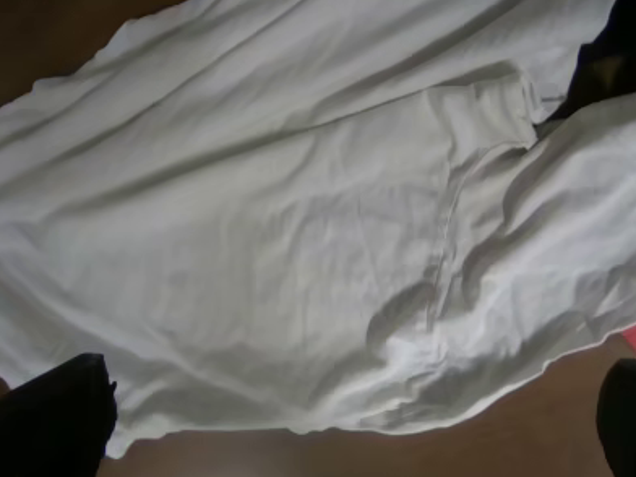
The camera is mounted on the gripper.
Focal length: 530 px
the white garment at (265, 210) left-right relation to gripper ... left
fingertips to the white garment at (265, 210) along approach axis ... 28 centimeters
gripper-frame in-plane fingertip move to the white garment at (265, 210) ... left: 7 centimeters, down: 11 centimeters
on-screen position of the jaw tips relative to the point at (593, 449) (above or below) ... above
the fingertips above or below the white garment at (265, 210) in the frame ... below
